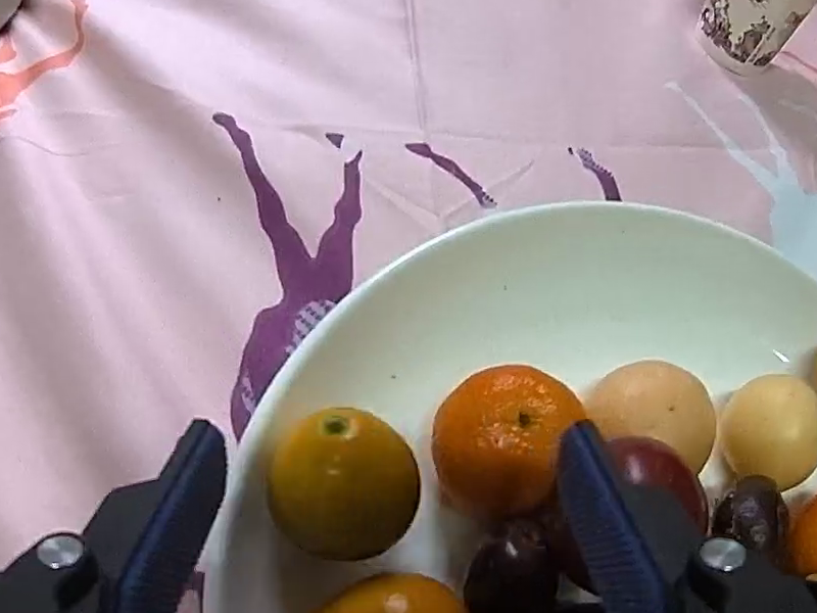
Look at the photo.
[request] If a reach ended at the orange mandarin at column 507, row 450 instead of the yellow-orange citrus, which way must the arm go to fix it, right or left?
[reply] left
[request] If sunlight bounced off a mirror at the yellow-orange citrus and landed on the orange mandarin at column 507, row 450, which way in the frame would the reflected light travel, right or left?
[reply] right
